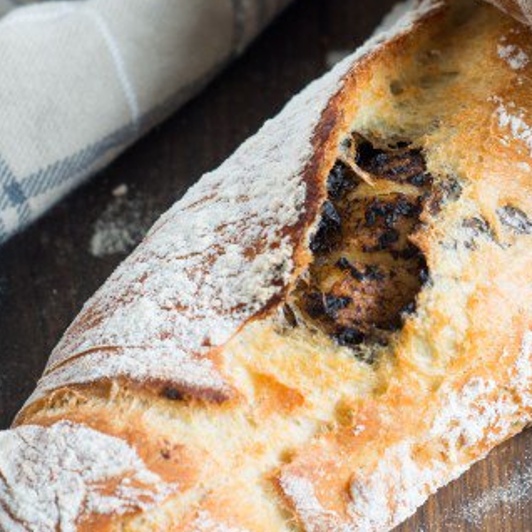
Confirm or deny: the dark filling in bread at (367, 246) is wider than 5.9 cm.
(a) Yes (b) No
(b) No
